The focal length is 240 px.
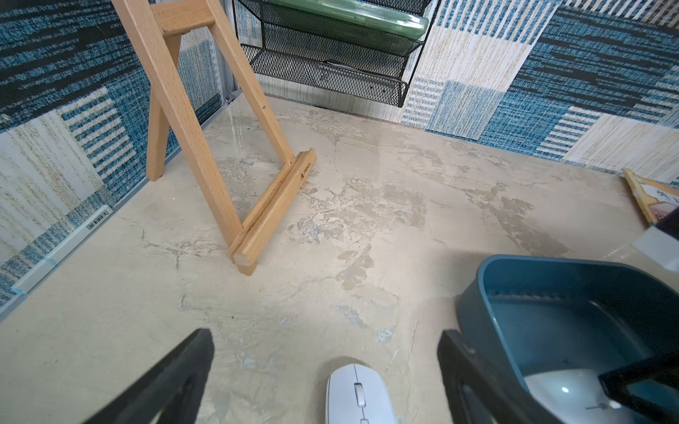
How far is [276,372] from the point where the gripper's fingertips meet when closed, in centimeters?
15.9

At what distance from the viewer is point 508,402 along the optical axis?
0.062m

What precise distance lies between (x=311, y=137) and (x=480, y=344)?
399 mm

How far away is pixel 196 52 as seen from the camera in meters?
0.481

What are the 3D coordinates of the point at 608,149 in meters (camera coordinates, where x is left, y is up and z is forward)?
(-0.630, 0.118, 0.533)

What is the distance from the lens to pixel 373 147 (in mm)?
485

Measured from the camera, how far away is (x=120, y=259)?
0.873 ft

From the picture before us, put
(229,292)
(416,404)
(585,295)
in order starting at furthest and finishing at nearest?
(585,295)
(229,292)
(416,404)

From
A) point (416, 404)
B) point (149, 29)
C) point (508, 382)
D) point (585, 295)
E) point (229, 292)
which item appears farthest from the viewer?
point (585, 295)

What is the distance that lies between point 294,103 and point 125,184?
366 millimetres

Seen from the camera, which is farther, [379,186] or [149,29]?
[379,186]

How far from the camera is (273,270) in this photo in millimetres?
281

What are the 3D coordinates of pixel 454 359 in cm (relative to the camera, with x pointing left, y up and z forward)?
(-4.5, -5.2, 8.5)

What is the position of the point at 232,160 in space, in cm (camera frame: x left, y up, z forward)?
(16.2, 7.0, 40.0)

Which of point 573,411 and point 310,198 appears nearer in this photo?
point 573,411

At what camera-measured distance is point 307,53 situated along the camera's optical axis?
52.3 cm

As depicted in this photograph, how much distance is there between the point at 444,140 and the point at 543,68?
0.209 meters

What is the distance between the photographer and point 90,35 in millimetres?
293

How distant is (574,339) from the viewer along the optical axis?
0.268m

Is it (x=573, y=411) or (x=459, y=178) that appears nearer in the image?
(x=573, y=411)

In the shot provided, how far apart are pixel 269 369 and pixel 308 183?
24.5cm

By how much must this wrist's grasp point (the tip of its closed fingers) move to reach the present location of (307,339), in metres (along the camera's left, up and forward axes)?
(0.021, -0.075, 0.141)

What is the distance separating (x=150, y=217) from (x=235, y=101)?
1.086 feet

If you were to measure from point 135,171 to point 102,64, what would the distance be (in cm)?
14.9

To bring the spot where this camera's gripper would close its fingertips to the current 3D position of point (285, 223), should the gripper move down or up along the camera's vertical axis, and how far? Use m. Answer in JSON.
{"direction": "up", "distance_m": 0.027}

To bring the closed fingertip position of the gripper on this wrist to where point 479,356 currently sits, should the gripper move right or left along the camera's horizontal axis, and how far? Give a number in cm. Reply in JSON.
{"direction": "right", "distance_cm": 4.8}

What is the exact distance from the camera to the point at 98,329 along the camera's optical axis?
0.220m
